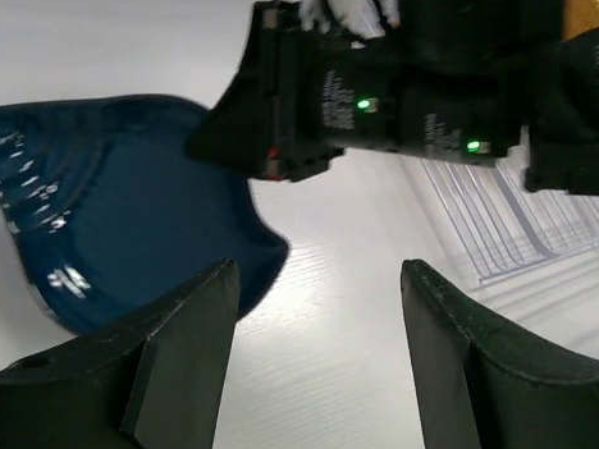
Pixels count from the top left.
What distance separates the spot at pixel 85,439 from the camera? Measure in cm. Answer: Depth: 6 centimetres.
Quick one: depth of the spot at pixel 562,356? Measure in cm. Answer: Roughly 7 centimetres.
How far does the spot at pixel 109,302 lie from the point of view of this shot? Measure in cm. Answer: 32 centimetres from the camera.
